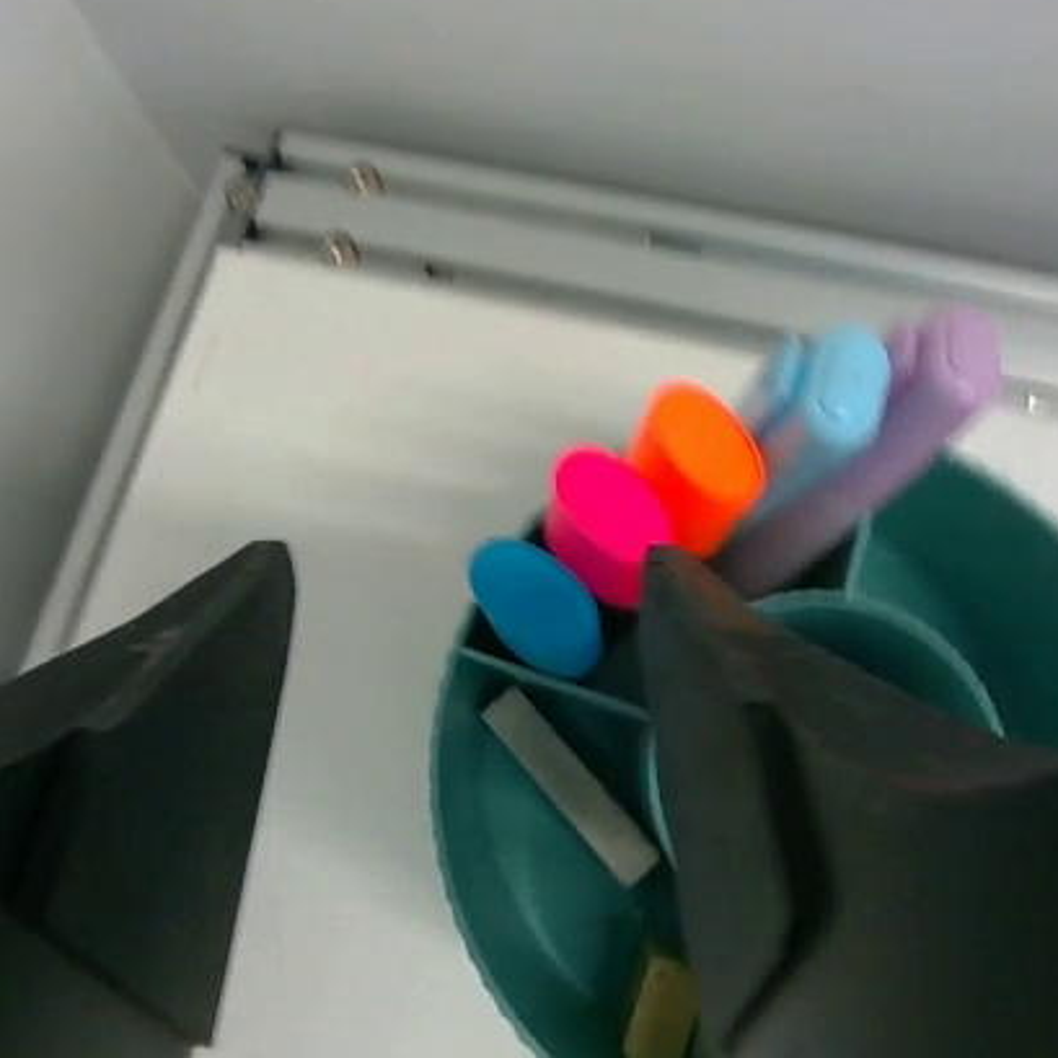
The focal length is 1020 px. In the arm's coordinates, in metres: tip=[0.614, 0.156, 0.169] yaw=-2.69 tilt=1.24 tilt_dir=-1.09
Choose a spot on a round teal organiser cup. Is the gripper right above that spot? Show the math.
Round teal organiser cup: at (963, 598)
Spot straight below the gripper: (492, 615)
Offset right in the picture ≈ 0.109 m
Offset up in the picture ≈ 0.006 m
Picture right, in the arm's axes = (cos(yaw), sin(yaw)) = (cos(-2.69), sin(-2.69)) = (-0.900, -0.436)
Picture up, in the arm's axes = (-sin(yaw), cos(yaw)) = (0.436, -0.900)
Move = offset right * picture right + offset up * picture up = 0.109 * (-0.900, -0.436) + 0.006 * (0.436, -0.900) = (-0.095, -0.053) m
Target = tip + move = (0.614, 0.156) + (-0.095, -0.053) = (0.519, 0.103) m
Distance to move = sqrt((-0.095)^2 + (-0.053)^2) = 0.109 m
Lined up (within 0.02 m)? 0.109 >= 0.02, so no
